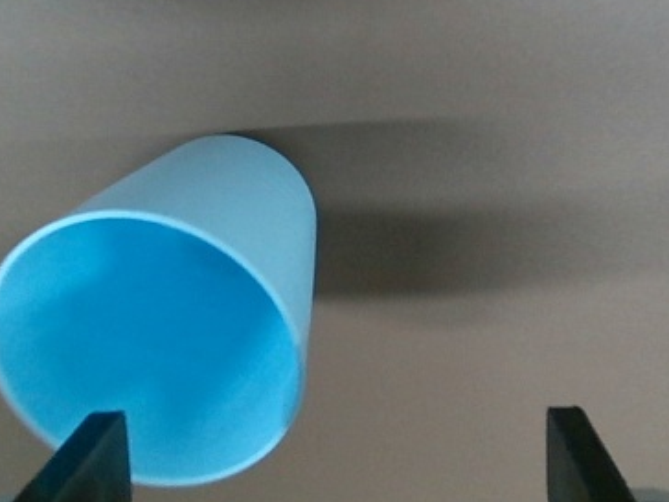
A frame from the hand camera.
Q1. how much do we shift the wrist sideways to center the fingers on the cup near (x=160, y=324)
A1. Left 5.7 centimetres

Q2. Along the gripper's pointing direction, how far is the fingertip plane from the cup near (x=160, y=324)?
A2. 5.0 centimetres

